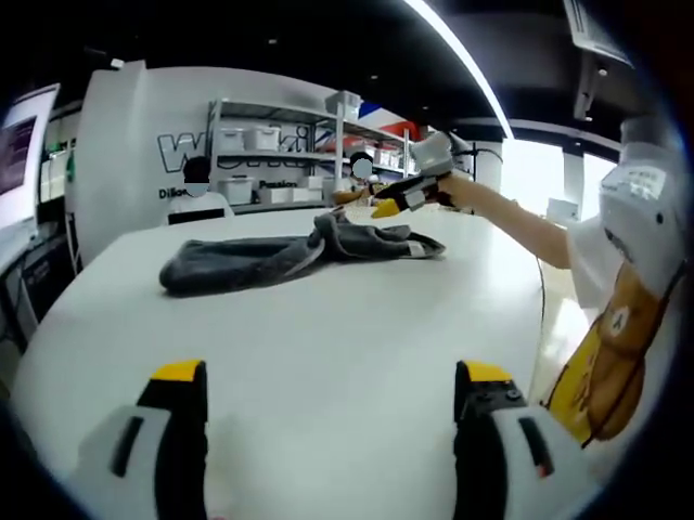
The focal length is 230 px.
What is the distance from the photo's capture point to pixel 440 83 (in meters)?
2.870

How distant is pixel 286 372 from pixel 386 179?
13.126 feet

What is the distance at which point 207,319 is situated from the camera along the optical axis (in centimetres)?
21.9

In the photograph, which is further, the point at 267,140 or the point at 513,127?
the point at 513,127

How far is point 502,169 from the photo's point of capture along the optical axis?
4.368 metres

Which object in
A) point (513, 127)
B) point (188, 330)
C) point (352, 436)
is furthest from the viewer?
point (513, 127)

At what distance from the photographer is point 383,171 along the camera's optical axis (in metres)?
3.674

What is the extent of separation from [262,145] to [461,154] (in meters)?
1.963

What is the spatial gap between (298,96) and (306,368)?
3440 mm

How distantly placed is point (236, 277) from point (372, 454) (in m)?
0.284

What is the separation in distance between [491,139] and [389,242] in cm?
626.4

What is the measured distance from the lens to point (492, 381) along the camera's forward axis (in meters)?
0.075

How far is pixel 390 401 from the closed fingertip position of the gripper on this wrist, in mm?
63

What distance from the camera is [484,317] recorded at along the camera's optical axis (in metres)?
0.239

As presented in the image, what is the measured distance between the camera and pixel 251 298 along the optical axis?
0.904 ft

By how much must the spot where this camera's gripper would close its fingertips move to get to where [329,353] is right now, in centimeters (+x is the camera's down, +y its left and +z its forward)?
(3.1, 0.8, 6.4)

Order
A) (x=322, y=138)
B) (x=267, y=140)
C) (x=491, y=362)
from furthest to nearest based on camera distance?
1. (x=322, y=138)
2. (x=267, y=140)
3. (x=491, y=362)

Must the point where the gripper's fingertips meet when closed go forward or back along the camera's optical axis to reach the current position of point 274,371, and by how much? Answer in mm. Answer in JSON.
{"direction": "forward", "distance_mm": 37}

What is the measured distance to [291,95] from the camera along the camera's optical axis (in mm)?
2509

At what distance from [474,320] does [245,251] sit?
416 millimetres

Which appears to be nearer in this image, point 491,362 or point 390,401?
point 390,401

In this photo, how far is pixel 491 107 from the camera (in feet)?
10.531

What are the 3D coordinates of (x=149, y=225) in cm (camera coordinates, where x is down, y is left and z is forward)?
(-35.8, 199.2, 172.8)

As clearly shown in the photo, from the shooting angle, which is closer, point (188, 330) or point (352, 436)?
point (352, 436)

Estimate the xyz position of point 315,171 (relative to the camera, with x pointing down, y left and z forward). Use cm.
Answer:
(-119.6, 35.4, 291.5)

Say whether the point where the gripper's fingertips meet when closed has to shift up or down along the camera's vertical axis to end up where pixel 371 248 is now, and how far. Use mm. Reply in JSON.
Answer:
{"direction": "up", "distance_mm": 73}

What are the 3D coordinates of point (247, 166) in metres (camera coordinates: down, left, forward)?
(-1.082, 1.074, 2.320)
